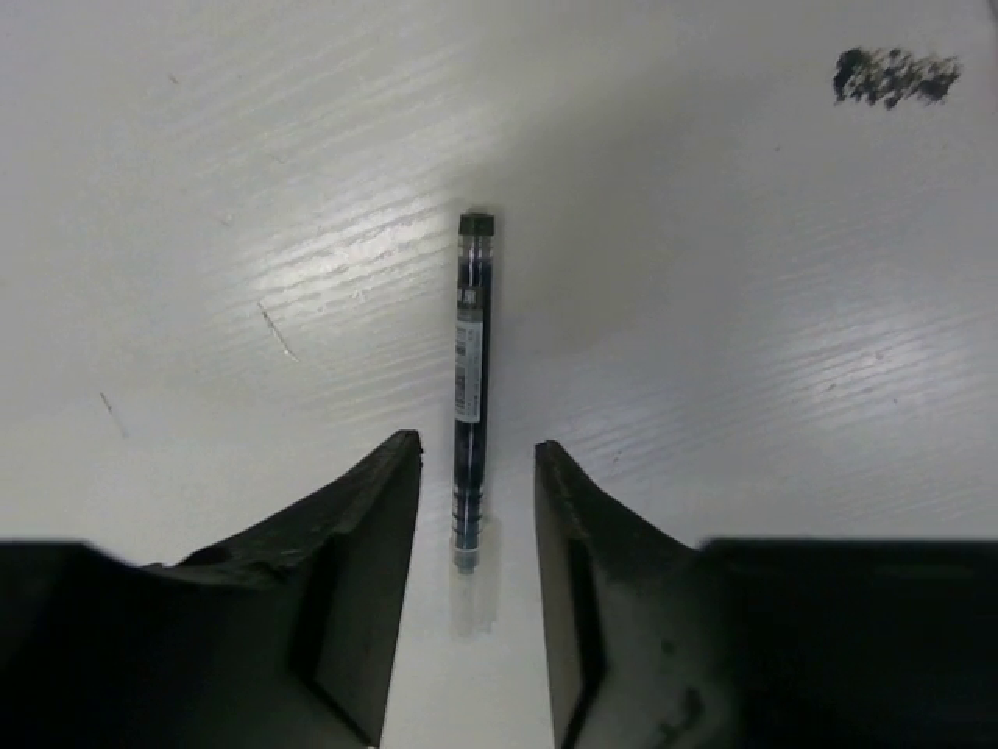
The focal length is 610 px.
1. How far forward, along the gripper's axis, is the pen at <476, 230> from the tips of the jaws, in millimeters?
approx. 49 mm
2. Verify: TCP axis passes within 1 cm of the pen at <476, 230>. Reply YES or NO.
NO
